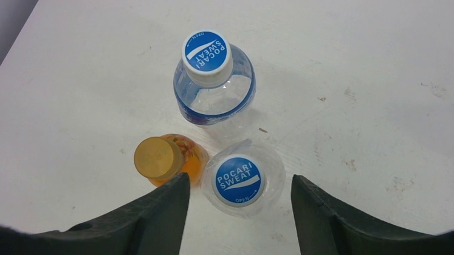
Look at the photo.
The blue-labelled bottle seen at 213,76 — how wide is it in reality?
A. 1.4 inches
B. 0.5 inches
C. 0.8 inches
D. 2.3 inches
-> D
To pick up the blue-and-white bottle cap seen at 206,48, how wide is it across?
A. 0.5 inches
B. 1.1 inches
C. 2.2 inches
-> B
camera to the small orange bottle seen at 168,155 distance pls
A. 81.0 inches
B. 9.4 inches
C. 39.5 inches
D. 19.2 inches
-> B
